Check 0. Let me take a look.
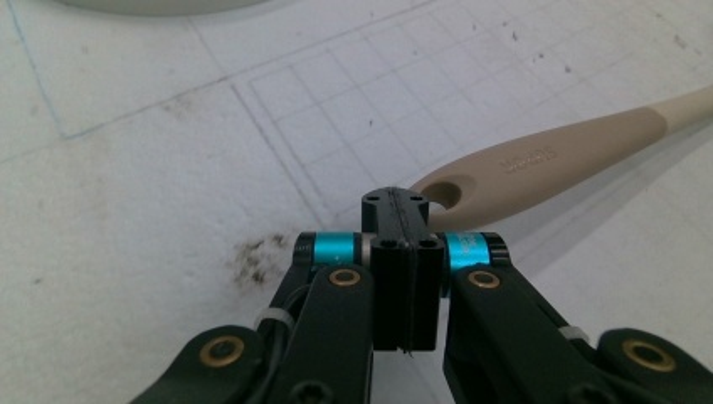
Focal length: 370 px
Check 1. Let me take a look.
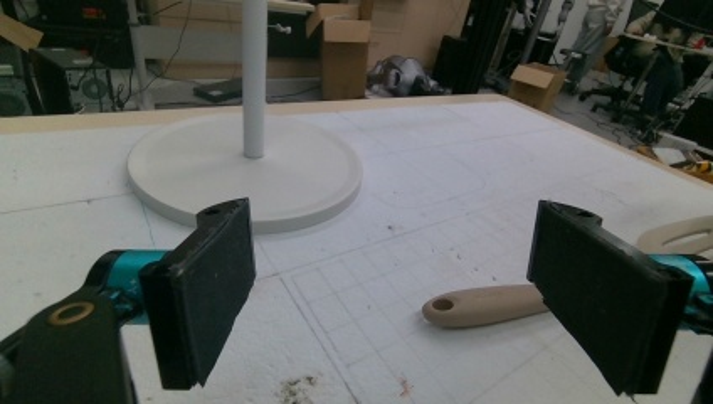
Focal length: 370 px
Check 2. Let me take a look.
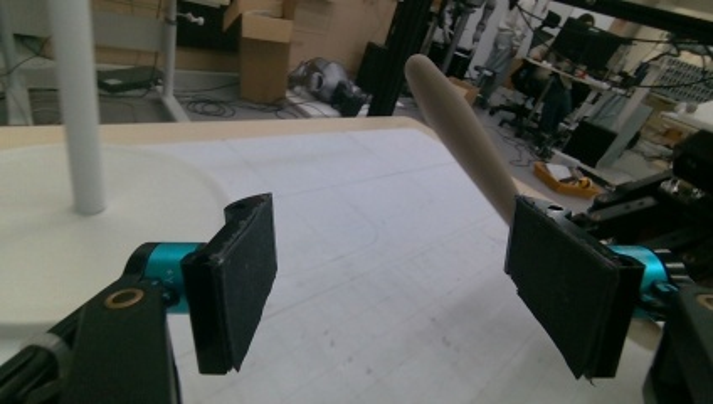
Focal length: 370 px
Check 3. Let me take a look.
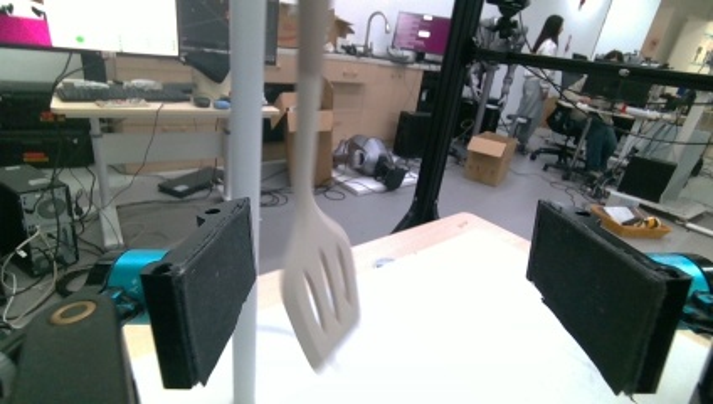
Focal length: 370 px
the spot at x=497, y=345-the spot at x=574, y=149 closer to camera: spot at x=497, y=345
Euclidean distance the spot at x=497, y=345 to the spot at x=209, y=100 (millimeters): 1454
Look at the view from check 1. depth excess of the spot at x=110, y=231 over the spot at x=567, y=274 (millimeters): 167
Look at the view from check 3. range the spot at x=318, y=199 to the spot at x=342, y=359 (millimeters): 1954
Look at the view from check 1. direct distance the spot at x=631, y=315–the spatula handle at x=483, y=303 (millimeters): 173
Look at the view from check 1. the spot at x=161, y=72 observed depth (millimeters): 2405
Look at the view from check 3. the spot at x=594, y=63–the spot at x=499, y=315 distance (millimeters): 943
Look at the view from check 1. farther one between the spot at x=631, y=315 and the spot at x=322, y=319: spot at x=322, y=319
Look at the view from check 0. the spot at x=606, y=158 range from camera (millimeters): 141
